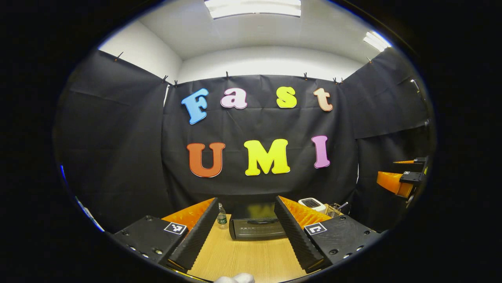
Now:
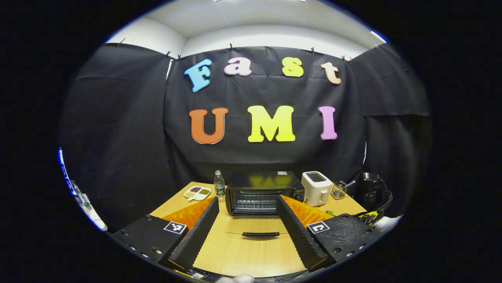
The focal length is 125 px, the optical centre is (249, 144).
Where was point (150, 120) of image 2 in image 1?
[149, 149]
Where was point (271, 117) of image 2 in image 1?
[267, 151]
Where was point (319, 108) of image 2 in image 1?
[312, 139]
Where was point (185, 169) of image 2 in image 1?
[184, 199]
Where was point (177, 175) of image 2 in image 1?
[176, 204]
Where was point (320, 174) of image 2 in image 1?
[314, 200]
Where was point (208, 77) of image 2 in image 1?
[205, 109]
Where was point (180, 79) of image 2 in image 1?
[178, 108]
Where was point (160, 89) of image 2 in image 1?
[158, 117]
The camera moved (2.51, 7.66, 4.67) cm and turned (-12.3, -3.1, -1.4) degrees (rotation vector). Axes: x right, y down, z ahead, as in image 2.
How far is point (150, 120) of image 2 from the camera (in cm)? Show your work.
Match in image 1: (149, 149)
Lens distortion: too large to triangulate
Estimated depth ≈ 69.4 cm
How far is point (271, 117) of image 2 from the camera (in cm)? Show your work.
Match in image 1: (267, 151)
Lens distortion: too large to triangulate
Estimated depth ≈ 85.5 cm
